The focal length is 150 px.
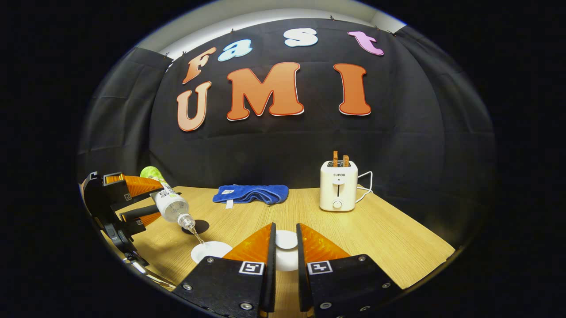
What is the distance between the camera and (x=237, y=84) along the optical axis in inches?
21.87

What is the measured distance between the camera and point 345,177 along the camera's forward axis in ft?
1.412

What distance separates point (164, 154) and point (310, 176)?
3.148ft

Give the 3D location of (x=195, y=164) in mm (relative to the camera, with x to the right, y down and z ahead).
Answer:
(-504, -60, 748)

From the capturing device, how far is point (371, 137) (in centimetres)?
57.2

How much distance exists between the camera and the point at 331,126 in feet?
1.931

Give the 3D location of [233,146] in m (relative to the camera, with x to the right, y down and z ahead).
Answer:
(-0.234, -0.151, 0.685)

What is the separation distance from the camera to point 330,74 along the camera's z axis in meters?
0.486

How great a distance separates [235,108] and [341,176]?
57.2 centimetres

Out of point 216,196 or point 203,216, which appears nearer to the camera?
point 203,216

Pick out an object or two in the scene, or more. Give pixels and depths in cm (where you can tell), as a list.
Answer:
- bottle (170, 204)
- folded blue cloth (250, 193): 61.9 cm
- wooden table (389, 229): 29.9 cm
- coaster (200, 227): 38.9 cm
- cream toaster (338, 185): 44.2 cm
- white teacup lid (287, 247)

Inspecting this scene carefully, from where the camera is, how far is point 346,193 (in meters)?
0.442

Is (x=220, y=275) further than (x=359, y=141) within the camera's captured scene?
No

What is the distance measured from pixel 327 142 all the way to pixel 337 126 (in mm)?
95

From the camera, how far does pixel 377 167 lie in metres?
0.620

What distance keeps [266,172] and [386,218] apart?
575 millimetres

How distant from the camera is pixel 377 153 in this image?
23.35 inches

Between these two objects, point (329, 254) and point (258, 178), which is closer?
point (329, 254)
